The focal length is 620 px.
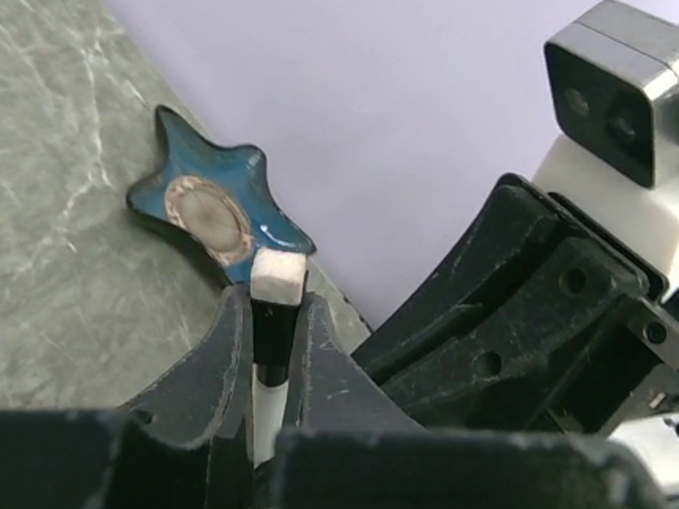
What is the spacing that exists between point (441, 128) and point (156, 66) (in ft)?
1.13

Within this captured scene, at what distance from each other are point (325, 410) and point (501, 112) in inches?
23.62

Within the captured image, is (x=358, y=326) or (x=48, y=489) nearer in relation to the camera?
(x=48, y=489)

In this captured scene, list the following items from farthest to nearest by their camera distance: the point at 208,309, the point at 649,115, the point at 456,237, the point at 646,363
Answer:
1. the point at 456,237
2. the point at 208,309
3. the point at 646,363
4. the point at 649,115

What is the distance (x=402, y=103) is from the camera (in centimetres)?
66.3

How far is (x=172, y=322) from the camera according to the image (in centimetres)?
51.3

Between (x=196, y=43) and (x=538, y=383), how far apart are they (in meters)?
0.65

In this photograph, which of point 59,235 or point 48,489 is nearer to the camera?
point 48,489

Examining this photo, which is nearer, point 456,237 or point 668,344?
point 668,344

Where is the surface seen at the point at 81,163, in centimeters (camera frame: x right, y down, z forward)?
(-22.9, -8.1, 53.3)

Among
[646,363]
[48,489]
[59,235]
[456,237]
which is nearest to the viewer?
[48,489]

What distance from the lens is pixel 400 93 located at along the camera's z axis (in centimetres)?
66.0

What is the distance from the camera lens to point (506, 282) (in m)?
0.19

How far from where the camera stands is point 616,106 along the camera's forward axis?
169 millimetres

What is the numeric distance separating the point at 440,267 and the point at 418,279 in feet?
1.77

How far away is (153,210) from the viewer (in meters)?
0.54

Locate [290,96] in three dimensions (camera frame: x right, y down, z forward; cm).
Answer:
(-5.7, -18.2, 70.4)

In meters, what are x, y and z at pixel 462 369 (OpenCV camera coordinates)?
(0.035, 0.033, 0.180)

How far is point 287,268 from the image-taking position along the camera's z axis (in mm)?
131

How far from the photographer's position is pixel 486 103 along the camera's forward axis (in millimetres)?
635

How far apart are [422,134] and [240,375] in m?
0.60

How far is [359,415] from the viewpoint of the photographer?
0.08 metres
